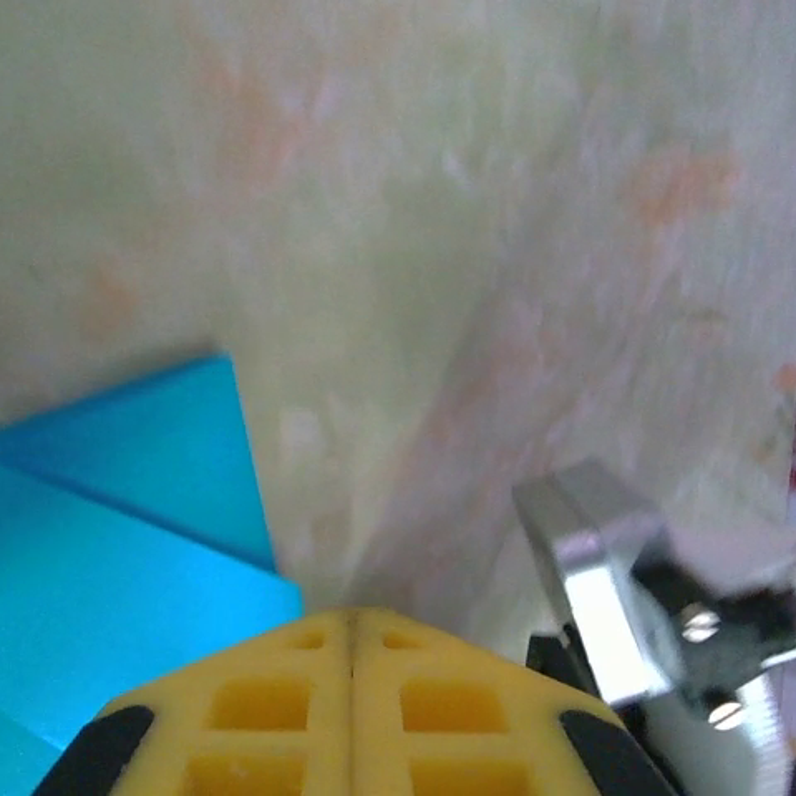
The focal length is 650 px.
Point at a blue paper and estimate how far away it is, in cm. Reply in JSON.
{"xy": [155, 448], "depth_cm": 12.7}
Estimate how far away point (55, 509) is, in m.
0.114
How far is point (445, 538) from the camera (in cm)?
20.3
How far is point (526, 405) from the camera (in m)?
0.227
